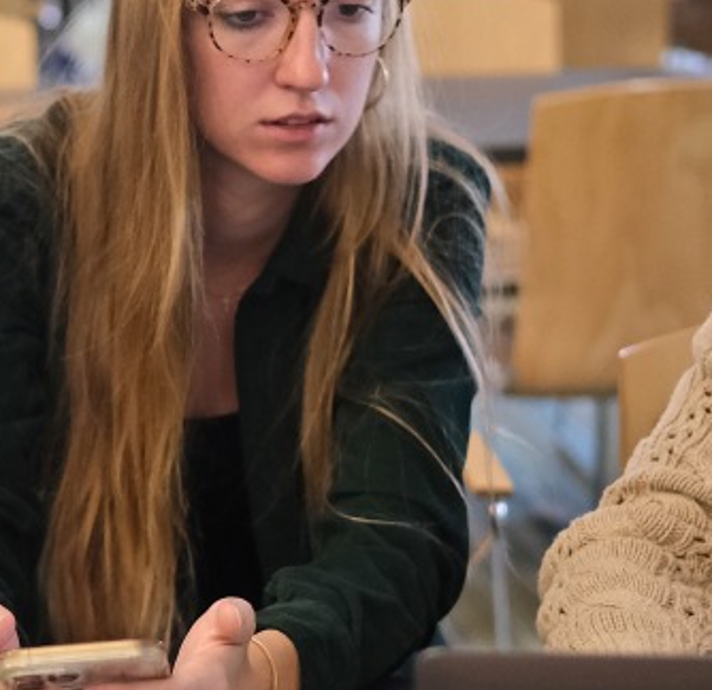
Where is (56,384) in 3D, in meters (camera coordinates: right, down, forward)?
(-0.25, 0.03, 1.66)

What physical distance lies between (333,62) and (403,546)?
0.38 m

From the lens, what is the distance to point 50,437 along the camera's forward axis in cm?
166

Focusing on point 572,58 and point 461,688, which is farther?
point 572,58

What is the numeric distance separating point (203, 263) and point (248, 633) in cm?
55

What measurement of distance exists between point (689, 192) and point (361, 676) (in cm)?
168

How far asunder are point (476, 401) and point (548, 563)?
0.39 metres

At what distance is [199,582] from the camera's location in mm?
1794

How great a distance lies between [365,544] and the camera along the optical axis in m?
1.54

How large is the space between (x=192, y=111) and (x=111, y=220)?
4.3 inches

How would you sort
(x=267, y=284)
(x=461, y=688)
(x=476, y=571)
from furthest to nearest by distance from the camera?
(x=476, y=571), (x=267, y=284), (x=461, y=688)

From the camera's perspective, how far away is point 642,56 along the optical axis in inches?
225

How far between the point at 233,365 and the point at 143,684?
1.96ft

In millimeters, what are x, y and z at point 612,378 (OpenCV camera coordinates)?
(378, 49, 3015)

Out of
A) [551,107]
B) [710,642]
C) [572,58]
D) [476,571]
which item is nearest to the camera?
[710,642]

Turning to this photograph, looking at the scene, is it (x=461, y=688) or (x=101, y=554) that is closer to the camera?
(x=461, y=688)

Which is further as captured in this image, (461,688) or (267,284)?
(267,284)

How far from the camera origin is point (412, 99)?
1.73 metres

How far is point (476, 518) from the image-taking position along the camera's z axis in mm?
3678

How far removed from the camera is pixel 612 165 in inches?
114

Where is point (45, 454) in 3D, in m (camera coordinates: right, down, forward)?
(-0.25, 0.09, 1.65)

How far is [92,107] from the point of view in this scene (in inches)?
67.0

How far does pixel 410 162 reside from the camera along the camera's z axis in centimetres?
171
